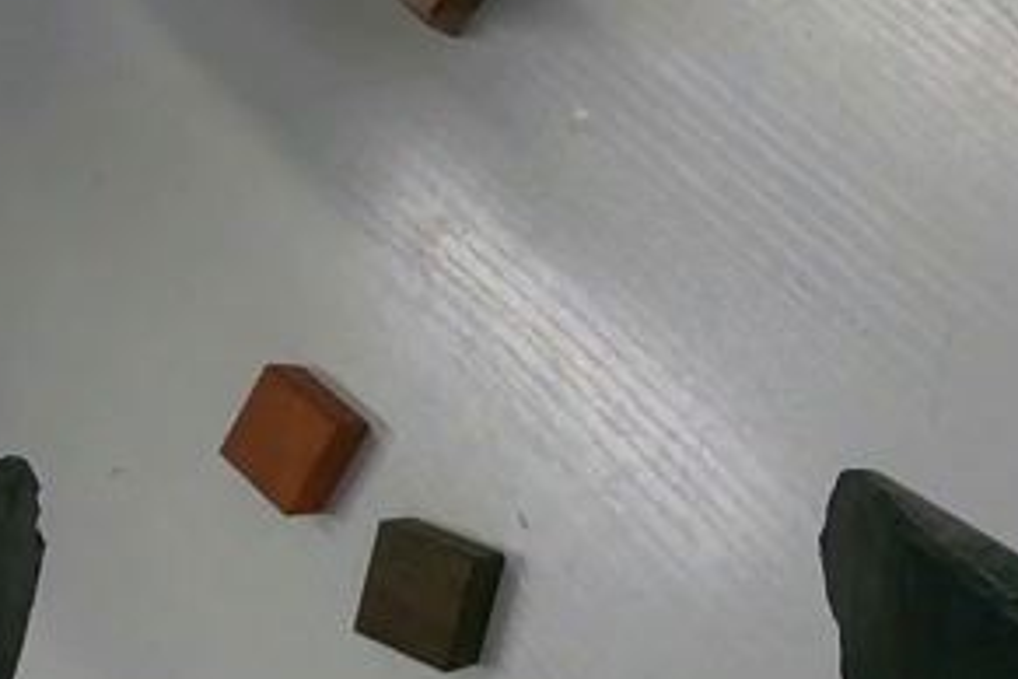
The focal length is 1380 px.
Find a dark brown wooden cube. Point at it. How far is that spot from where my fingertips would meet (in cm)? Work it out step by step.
Where the fingertips would meet: at (425, 497), depth ≈ 14.9 cm
Dark brown wooden cube: at (428, 593), depth ≈ 33.5 cm
Ahead = object depth - fingertip depth = 33.5 - 14.9 = 18.6 cm
Right of the fingertips ≈ -0.6 cm
Down from the fingertips ≈ 4.6 cm
Straight-line distance = √(ahead² + right² + down²) = √(18.6² + (-0.6)² + 4.6²) = 19.2 cm
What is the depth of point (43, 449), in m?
0.426
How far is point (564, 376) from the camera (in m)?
0.335
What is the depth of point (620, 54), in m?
0.332
